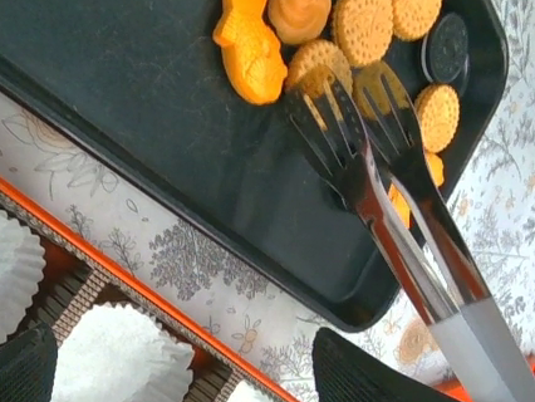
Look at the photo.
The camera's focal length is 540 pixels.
### In terms of horizontal position, is the fish-shaped cookie at (248, 53) to the right of the gripper? Answer in JSON.
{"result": true}

### Can you tell me which way the gripper should slide sideways to avoid the dark round cookie at (446, 47)? Answer in JSON.
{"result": "left"}

